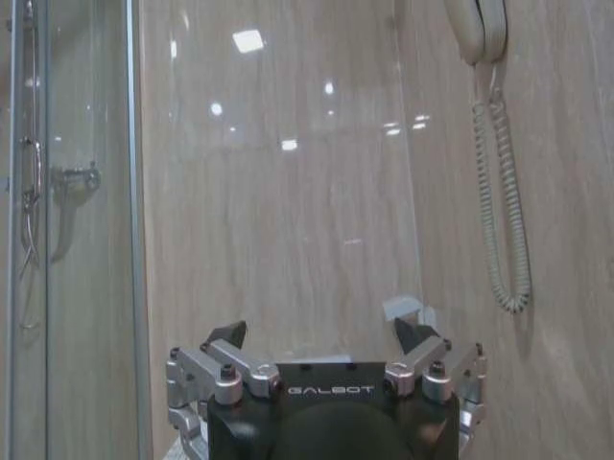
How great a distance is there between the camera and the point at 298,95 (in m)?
0.70

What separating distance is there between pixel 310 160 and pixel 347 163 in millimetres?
83

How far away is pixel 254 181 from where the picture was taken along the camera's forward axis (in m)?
0.70

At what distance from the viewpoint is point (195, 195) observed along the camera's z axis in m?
0.72

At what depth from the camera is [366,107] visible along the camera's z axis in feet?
2.24

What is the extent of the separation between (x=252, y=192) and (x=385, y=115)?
0.32m

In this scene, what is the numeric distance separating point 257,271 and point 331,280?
165 mm

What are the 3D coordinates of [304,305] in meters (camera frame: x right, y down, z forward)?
(-0.010, 0.118, 0.681)

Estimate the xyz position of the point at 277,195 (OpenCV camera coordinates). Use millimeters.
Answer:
(-70, -64, 697)

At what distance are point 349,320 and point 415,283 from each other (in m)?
0.15

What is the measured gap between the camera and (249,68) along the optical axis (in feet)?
2.35

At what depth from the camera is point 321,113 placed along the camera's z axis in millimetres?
692

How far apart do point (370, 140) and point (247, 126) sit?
279 mm

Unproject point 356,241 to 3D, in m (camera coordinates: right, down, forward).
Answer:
(0.102, 0.014, 0.672)

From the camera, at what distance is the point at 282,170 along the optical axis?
0.70 metres

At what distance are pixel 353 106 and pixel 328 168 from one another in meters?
0.12

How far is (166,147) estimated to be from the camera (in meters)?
0.72

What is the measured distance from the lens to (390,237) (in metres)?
0.67
